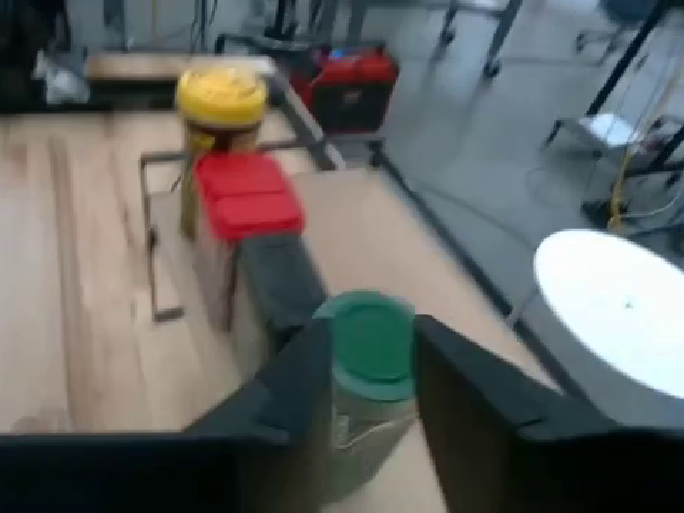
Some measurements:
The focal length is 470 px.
The yellow jar seen at <223, 93>: still ahead of the fingertips after they advance 10 cm in the direction they face? Return a boolean. -> true
Is the target, the yellow jar seen at <223, 93>, left or right of where the fingers are? -> The yellow jar seen at <223, 93> is positioned to the gripper's left.
